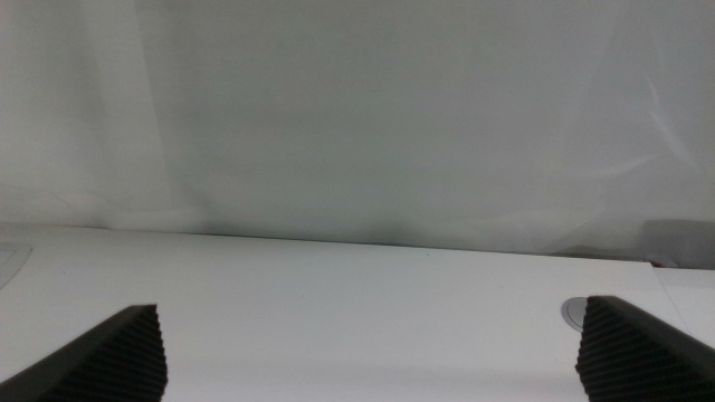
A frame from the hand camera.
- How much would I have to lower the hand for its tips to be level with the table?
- I'd estimate 30.3 cm.
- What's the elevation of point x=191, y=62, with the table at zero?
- It's 22.4 cm up.
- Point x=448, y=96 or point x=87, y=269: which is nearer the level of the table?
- It's point x=87, y=269.
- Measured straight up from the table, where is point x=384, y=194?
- Its height is 6.5 cm.
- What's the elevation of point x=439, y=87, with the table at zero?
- It's 20.4 cm up.
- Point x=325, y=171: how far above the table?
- It's 9.4 cm up.
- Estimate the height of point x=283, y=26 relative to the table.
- It's 26.4 cm up.
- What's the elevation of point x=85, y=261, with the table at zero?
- Its height is 0.0 cm.
